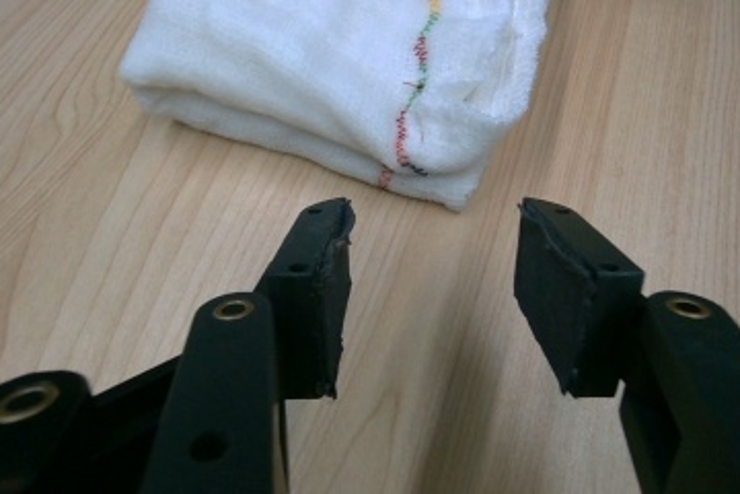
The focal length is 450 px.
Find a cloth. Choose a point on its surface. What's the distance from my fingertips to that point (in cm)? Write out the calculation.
Where the fingertips would meet: pixel (444, 255), depth ≈ 11.2 cm
Cloth: pixel (373, 87), depth ≈ 13.9 cm
Ahead = object depth - fingertip depth = 13.9 - 11.2 = 2.7 cm
Right of the fingertips ≈ -2.0 cm
Down from the fingertips ≈ -5.2 cm
Total distance = sqrt(ahead^2 + right^2 + down^2) = sqrt(2.7^2 + (-2.0)^2 + (-5.2)^2) = 6.2 cm
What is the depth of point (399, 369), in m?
0.126
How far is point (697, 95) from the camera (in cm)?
16.5
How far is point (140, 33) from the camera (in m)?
0.146
